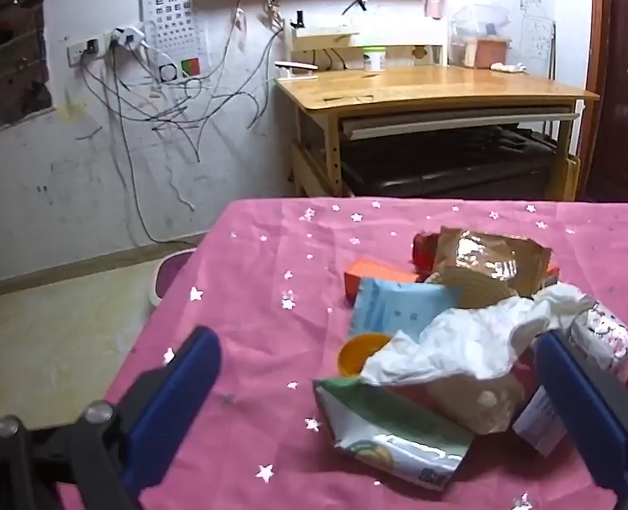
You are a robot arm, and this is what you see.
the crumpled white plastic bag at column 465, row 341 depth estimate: 0.19 m
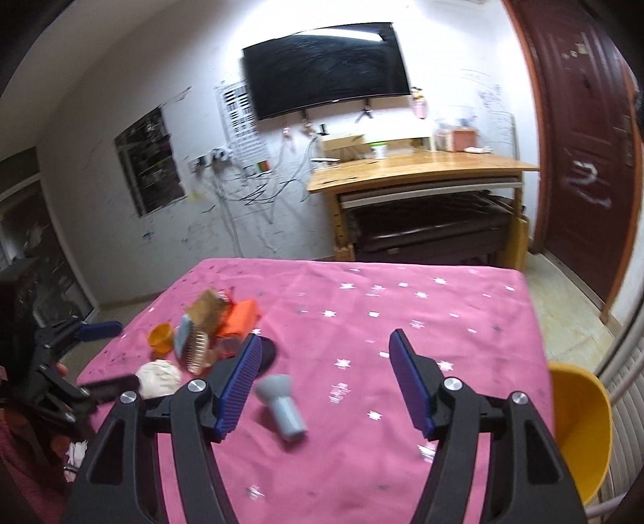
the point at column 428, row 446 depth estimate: 0.13 m
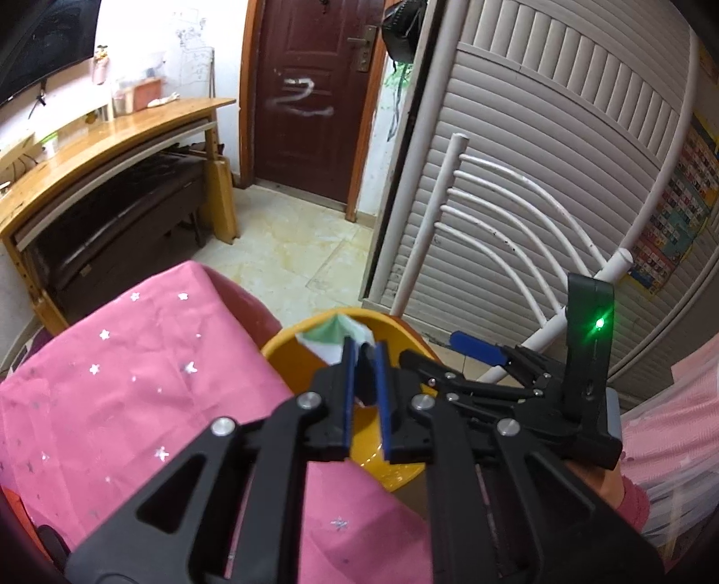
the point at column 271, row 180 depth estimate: 1.77 m
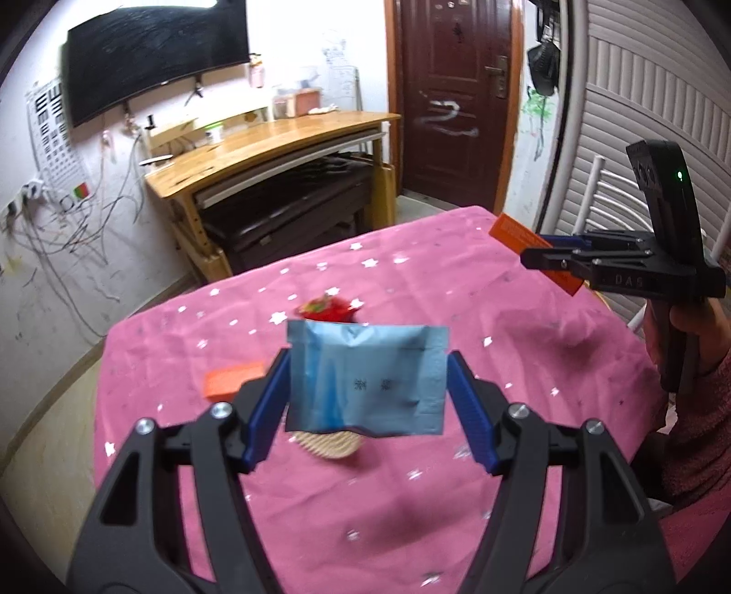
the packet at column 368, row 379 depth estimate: 0.11 m
